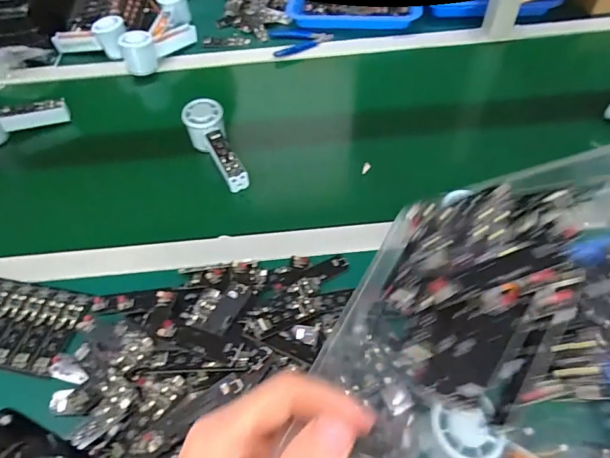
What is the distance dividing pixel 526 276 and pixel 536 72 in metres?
1.071

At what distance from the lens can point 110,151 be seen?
81.1 cm

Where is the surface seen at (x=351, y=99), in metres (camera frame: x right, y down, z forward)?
(0.110, -0.307, 1.009)

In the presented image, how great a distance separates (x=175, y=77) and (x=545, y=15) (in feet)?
2.472

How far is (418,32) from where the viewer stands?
833 millimetres

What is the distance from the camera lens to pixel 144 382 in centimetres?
40.8

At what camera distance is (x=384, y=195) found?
1.097 meters

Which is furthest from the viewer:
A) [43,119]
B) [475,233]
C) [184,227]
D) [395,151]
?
[395,151]

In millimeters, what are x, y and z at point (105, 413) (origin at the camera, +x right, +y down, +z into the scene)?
(-187, 173, 399)

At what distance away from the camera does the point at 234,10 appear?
0.911 metres

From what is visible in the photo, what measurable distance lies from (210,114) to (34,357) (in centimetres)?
38.1

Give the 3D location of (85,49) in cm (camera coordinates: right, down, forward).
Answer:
(-43.6, -35.7, 84.8)

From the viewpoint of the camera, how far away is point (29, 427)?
13.29 inches

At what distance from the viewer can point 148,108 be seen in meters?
0.852

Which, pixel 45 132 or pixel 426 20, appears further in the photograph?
pixel 426 20

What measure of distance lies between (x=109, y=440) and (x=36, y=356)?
0.467ft

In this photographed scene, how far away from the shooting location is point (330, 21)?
0.866 m

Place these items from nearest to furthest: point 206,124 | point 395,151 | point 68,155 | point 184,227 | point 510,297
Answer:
point 510,297 < point 206,124 < point 68,155 < point 184,227 < point 395,151

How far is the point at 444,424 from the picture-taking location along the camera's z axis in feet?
1.119

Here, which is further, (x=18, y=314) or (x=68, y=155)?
(x=68, y=155)

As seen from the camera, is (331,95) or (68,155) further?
(331,95)

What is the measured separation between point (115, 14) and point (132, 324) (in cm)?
66.0

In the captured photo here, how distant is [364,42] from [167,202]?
1.699 feet
